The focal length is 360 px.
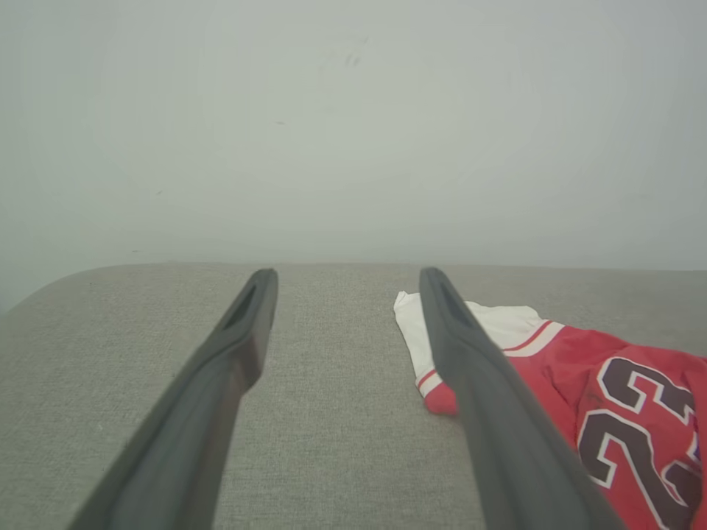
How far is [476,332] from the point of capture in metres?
0.079

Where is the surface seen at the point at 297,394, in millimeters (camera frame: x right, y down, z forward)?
(-43, 101, 283)

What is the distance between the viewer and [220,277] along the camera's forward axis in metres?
0.456

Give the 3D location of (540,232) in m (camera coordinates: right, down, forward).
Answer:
(0.350, -0.060, 0.666)

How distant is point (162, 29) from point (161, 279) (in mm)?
355

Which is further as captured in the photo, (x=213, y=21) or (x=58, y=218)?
(x=58, y=218)

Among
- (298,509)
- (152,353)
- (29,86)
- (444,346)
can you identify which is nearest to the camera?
(444,346)

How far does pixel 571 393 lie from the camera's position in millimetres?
239

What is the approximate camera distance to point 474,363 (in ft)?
0.238

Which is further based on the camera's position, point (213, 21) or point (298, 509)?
point (213, 21)

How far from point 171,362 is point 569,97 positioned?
66.0 centimetres

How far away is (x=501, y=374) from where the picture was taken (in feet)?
0.229

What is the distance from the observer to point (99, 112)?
540mm

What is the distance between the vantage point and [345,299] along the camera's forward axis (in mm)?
408

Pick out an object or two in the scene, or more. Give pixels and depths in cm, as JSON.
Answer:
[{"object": "garment", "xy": [636, 413], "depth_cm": 19.9}]

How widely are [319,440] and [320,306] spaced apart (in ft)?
0.531

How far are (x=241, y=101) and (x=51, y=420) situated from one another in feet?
1.513

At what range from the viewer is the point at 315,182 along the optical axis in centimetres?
60.4
